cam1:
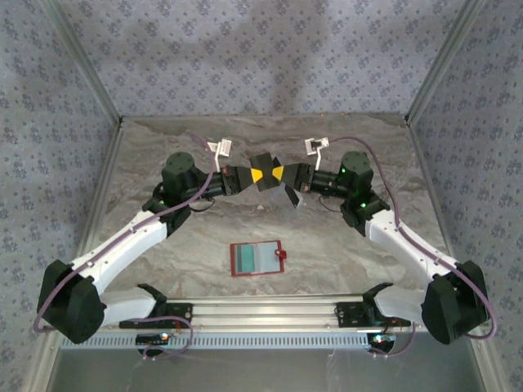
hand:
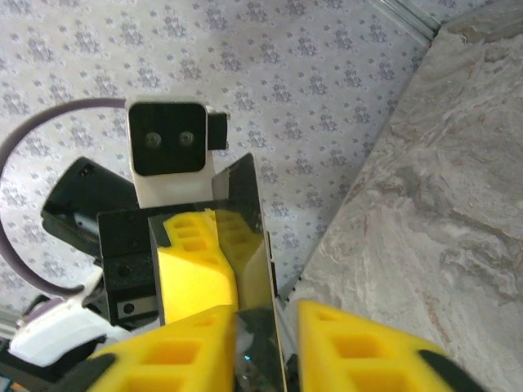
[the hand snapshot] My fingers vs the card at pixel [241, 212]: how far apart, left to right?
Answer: Left: 0.8cm.
